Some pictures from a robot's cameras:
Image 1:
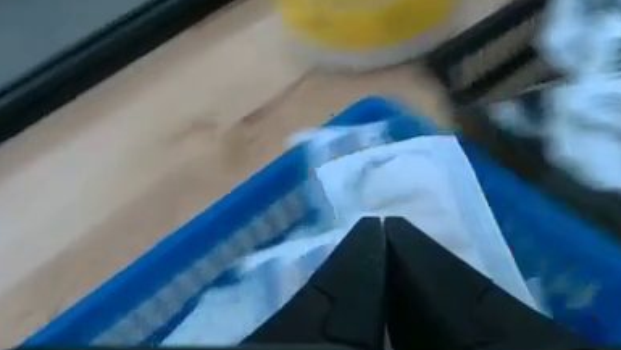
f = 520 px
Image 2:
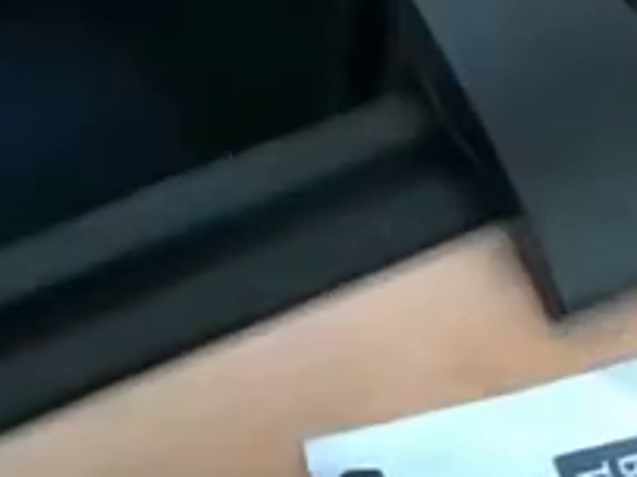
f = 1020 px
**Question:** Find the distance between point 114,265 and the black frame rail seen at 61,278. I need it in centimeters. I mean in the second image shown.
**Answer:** 0.6 centimetres.

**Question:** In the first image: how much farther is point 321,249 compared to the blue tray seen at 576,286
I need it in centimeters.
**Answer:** 2.6 centimetres.

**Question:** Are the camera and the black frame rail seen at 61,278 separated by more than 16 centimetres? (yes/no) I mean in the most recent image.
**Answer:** No.

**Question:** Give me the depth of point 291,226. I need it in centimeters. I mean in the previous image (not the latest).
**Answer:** 19.4 centimetres.

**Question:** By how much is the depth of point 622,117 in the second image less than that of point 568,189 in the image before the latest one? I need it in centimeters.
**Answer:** 4.2 centimetres.

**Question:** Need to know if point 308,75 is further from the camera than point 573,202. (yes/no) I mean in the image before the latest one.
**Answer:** Yes.

